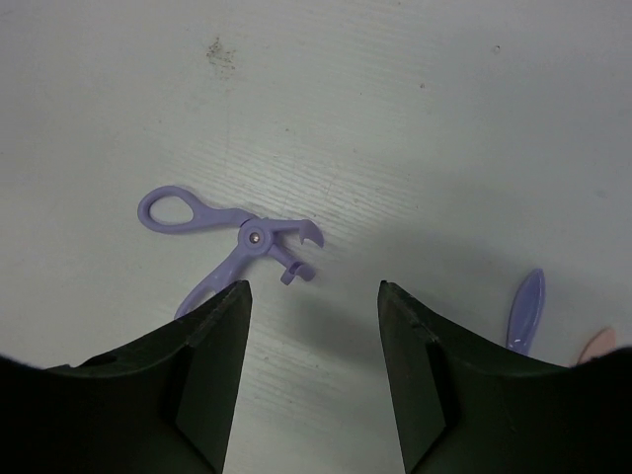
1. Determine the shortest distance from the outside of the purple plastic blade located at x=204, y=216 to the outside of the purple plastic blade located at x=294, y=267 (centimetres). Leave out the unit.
2
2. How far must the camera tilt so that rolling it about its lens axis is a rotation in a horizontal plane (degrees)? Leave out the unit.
7
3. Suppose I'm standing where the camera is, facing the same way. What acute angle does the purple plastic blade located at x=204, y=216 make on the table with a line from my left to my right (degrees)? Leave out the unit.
0
